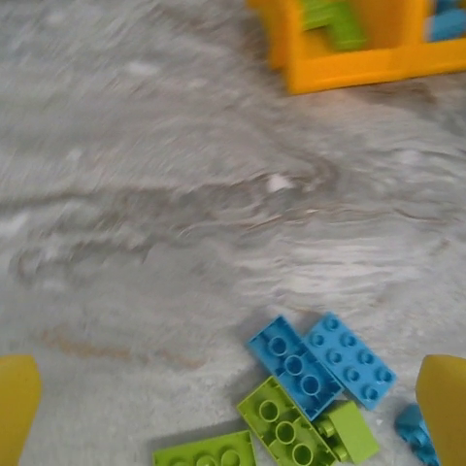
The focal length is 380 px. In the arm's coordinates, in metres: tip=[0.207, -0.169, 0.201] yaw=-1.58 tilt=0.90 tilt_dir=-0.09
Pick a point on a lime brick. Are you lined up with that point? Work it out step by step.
Lime brick: at (283, 427)
Spot straight below the gripper: (199, 401)
Error right in the picture ≈ 0.054 m
Error up in the picture ≈ -0.016 m
Picture right, in the arm's axes = (cos(yaw), sin(yaw)) = (cos(-1.58), sin(-1.58)) = (-0.009, -1.000)
Picture up, in the arm's axes = (-sin(yaw), cos(yaw)) = (1.000, -0.009)
Move = error right · picture right + error up · picture up = 0.054 · (-0.009, -1.000) + (-0.016) · (1.000, -0.009) = (-0.016, -0.054) m
Target = tip + move = (0.207, -0.169) + (-0.016, -0.054) = (0.191, -0.223) m
Distance to move = √((-0.016)² + (-0.054)²) = 0.056 m
Lined up (within 0.02 m)? 0.056 ≥ 0.02, so no
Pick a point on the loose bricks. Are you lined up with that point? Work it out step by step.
Loose bricks: at (305, 398)
Spot straight below the gripper: (199, 401)
Error right in the picture ≈ 0.070 m
Error up in the picture ≈ 0.002 m
Picture right, in the arm's axes = (cos(yaw), sin(yaw)) = (cos(-1.58), sin(-1.58)) = (-0.009, -1.000)
Picture up, in the arm's axes = (-sin(yaw), cos(yaw)) = (1.000, -0.009)
Move = error right · picture right + error up · picture up = 0.070 · (-0.009, -1.000) + 0.002 · (1.000, -0.009) = (0.001, -0.070) m
Target = tip + move = (0.207, -0.169) + (0.001, -0.070) = (0.208, -0.239) m
Distance to move = √(0.001² + (-0.070)²) = 0.070 m
Lined up (within 0.02 m)? 0.070 ≥ 0.02, so no
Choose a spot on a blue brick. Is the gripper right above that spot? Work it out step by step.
Blue brick: at (292, 362)
Spot straight below the gripper: (199, 401)
Error right in the picture ≈ 0.063 m
Error up in the picture ≈ 0.025 m
Picture right, in the arm's axes = (cos(yaw), sin(yaw)) = (cos(-1.58), sin(-1.58)) = (-0.009, -1.000)
Picture up, in the arm's axes = (-sin(yaw), cos(yaw)) = (1.000, -0.009)
Move = error right · picture right + error up · picture up = 0.063 · (-0.009, -1.000) + 0.025 · (1.000, -0.009) = (0.024, -0.063) m
Target = tip + move = (0.207, -0.169) + (0.024, -0.063) = (0.231, -0.232) m
Distance to move = √(0.024² + (-0.063)²) = 0.067 m
Lined up (within 0.02 m)? 0.067 ≥ 0.02, so no
